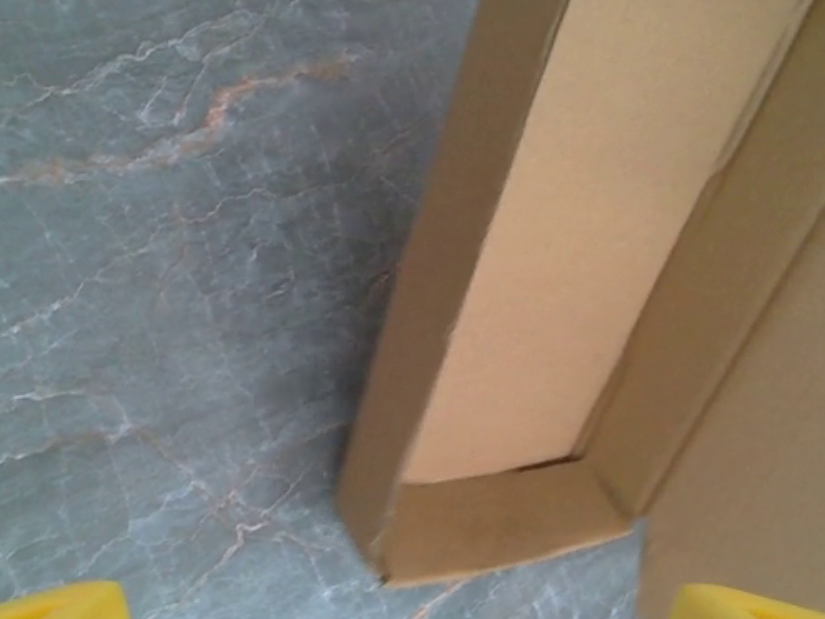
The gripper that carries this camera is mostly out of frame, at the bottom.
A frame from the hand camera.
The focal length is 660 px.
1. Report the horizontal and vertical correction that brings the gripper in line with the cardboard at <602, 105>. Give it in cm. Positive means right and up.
(7.6, 5.5)
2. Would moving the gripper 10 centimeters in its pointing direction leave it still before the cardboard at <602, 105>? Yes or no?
Yes.
